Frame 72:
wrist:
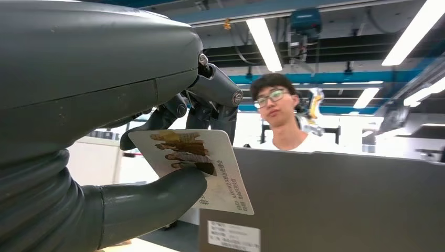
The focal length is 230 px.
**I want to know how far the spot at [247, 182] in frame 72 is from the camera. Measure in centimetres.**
25.5 centimetres

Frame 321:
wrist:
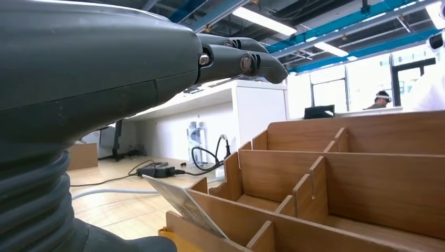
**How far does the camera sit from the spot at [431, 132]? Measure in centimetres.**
17.3 centimetres

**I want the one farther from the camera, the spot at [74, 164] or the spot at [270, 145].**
the spot at [74, 164]

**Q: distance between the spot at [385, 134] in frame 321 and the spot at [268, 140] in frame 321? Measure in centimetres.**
12.5 centimetres

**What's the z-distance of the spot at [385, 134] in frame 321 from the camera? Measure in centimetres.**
19.5 centimetres

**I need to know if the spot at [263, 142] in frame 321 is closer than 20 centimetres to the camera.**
no

